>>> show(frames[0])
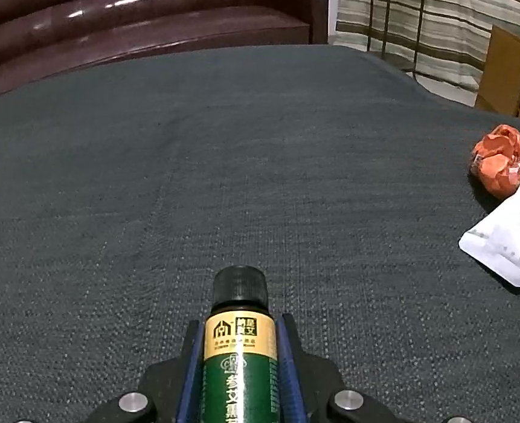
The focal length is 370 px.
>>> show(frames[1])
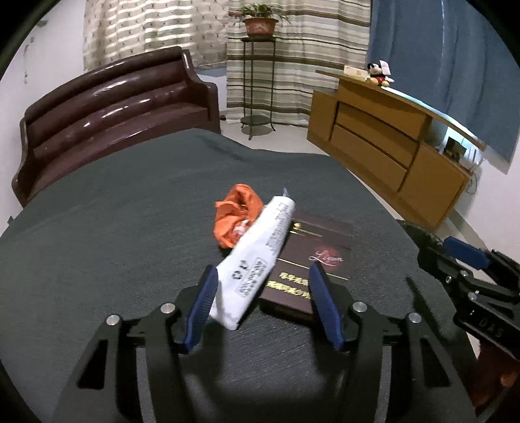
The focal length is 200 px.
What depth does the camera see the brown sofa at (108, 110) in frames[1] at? 108.1 cm
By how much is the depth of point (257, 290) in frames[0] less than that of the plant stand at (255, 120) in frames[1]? 148.4 cm
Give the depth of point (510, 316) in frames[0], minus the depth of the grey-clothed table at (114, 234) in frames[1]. -3.0 cm
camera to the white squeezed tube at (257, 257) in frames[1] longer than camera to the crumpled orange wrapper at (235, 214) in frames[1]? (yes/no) no
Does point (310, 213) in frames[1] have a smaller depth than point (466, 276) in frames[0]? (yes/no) no
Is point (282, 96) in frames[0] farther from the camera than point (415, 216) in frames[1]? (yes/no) no
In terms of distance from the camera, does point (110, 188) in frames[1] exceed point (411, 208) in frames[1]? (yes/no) no
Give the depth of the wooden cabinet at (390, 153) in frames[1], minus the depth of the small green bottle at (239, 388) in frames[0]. 84.8 cm
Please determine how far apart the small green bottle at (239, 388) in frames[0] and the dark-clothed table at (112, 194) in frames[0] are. 14.2 cm
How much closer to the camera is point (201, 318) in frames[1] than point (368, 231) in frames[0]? 9.8 cm
